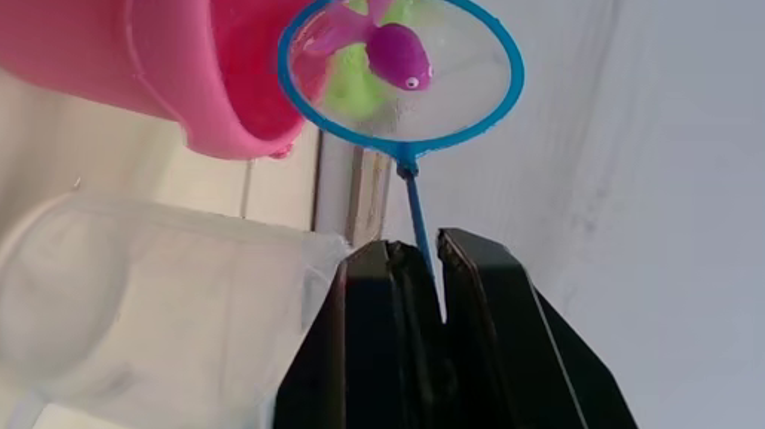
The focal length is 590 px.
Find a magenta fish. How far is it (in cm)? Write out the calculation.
Position in the image: (394, 49)
Opposite edges: (327, 7), (422, 45)
Apparent size = √((422 − 327)² + (45 − 7)²) = 102 px
True size ≈ 3.1 cm
Distance = focal length × true size / apparent size = 590 × 3.1 / 102 = 17.9 cm
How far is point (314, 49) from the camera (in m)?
0.169
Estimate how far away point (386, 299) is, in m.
0.071
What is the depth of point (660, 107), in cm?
57.2
